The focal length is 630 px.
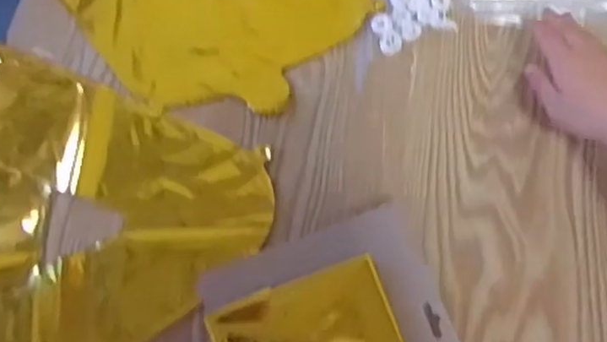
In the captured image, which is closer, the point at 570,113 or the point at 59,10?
the point at 570,113

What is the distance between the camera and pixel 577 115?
47.7 cm

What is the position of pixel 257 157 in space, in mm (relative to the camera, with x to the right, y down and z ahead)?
(-38, -13, 586)

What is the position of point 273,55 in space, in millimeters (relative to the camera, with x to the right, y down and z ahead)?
(-26, -113, 625)

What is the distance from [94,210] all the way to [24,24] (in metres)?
0.234

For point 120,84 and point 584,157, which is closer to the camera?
point 584,157

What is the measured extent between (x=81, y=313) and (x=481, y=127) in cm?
37.8

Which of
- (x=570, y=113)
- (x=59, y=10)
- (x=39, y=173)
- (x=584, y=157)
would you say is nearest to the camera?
(x=570, y=113)

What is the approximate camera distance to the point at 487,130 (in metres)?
0.569

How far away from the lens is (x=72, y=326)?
0.548 metres

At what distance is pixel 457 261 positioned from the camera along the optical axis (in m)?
0.524

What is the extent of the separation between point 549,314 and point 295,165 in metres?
0.253

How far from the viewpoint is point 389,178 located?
0.564m

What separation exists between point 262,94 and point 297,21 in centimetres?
8.7

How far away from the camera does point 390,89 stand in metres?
0.593

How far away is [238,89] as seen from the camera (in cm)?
61.6

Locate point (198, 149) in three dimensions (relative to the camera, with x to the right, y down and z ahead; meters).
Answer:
(-0.090, -0.020, 0.589)

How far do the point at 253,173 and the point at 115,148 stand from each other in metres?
0.128

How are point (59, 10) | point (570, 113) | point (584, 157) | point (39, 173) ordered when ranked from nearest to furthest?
point (570, 113), point (584, 157), point (39, 173), point (59, 10)

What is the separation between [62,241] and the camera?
582 mm

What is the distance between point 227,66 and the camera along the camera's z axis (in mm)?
629

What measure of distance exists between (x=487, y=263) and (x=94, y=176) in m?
0.353

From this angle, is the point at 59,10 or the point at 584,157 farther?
the point at 59,10
